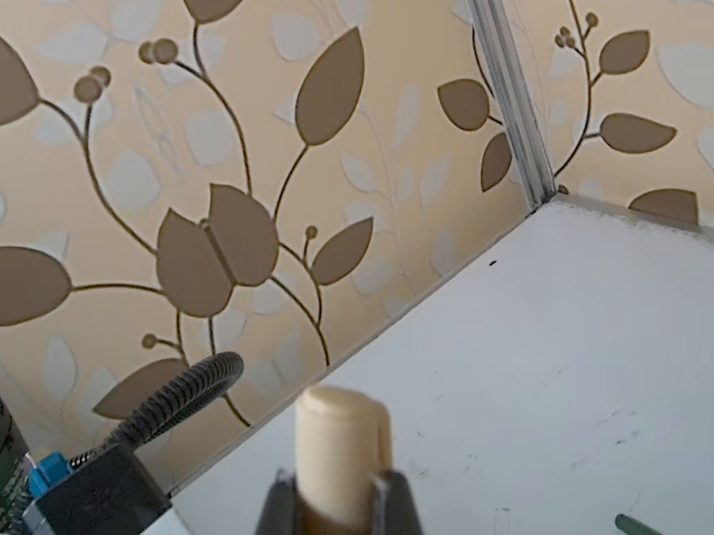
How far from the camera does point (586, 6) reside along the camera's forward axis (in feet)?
2.287

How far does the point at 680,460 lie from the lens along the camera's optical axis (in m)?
0.511

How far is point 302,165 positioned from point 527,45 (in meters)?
0.352

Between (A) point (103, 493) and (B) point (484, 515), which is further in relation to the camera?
(B) point (484, 515)

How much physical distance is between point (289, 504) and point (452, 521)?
0.492 metres

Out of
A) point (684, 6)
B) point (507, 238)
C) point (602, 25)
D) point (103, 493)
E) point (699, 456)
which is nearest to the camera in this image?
point (103, 493)

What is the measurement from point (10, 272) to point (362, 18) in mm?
497

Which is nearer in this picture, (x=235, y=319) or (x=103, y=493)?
(x=103, y=493)

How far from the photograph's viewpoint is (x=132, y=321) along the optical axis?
0.706 m

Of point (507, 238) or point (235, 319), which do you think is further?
point (507, 238)

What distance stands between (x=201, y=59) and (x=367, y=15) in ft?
0.746

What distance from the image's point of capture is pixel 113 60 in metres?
0.618

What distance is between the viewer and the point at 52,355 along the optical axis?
67.4 centimetres

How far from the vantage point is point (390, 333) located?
78.3 centimetres

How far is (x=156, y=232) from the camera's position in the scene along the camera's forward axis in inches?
27.24

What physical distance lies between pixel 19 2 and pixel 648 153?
0.731m

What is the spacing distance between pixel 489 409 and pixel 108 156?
18.47 inches

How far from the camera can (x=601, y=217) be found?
803 mm

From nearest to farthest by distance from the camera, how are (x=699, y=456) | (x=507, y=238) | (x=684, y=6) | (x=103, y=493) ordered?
1. (x=103, y=493)
2. (x=699, y=456)
3. (x=684, y=6)
4. (x=507, y=238)

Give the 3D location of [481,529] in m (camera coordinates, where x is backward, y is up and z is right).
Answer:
(-0.529, -0.193, 0.099)

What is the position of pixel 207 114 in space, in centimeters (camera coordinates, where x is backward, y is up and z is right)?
(-68.2, 17.0, -17.5)

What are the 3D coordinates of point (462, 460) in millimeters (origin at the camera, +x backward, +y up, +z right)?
(-588, -160, 96)

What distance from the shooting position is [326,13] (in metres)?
0.721
